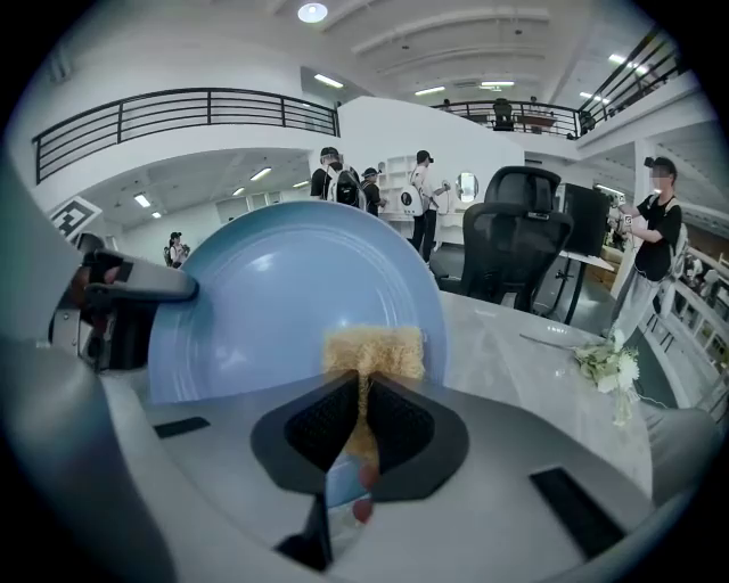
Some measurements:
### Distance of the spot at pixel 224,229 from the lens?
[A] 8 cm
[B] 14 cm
B

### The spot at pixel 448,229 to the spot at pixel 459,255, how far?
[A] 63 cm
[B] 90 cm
A

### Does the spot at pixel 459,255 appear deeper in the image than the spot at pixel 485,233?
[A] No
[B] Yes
B

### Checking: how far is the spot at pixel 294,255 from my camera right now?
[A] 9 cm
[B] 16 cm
B

